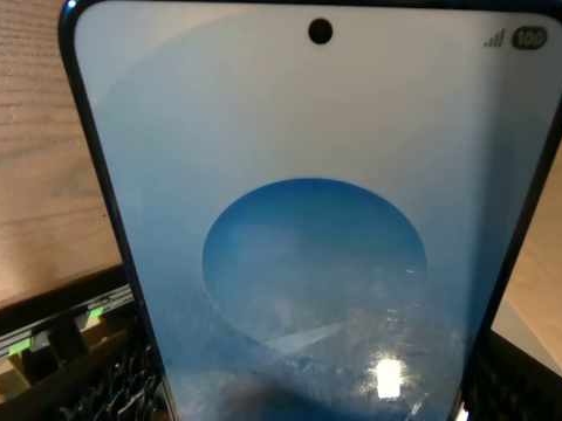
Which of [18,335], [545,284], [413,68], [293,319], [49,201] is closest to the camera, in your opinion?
[413,68]

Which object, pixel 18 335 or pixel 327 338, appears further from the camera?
pixel 18 335

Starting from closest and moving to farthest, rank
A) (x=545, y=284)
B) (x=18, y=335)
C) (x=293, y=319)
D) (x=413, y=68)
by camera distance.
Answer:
(x=413, y=68), (x=293, y=319), (x=18, y=335), (x=545, y=284)

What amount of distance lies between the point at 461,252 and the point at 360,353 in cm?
3.2

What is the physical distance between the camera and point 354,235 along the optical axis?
0.236 feet

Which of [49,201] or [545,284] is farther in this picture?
[545,284]

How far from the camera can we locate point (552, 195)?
28.36 inches

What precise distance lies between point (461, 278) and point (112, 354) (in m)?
0.071

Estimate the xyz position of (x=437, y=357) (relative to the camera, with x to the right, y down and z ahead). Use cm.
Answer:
(3.5, 3.3, 8.2)

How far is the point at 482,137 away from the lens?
6.1cm

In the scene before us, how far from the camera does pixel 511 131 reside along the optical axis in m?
0.060

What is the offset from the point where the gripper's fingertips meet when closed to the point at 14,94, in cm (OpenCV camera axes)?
(-11.9, -8.3, 7.4)

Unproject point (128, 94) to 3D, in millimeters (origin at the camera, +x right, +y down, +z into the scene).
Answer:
(-25, -19, 65)

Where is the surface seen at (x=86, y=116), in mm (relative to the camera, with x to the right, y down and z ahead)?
(-33, -16, 68)

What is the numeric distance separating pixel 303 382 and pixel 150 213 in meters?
0.052

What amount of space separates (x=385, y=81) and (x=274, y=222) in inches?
1.25

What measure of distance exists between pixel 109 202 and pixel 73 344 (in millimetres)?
350

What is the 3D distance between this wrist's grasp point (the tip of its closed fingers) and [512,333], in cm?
96.5

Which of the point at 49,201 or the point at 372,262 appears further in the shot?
the point at 49,201

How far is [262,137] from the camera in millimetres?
66

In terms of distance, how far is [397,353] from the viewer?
0.271 feet

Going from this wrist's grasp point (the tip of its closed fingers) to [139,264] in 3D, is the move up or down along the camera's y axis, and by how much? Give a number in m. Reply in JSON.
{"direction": "up", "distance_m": 0.023}

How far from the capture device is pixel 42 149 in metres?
0.204

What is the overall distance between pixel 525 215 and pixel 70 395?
0.085 m

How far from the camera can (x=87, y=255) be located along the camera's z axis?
0.332 metres

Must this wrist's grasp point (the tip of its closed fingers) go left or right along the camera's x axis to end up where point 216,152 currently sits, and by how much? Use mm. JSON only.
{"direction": "left", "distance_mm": 19}

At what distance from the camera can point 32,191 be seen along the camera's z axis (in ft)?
0.743
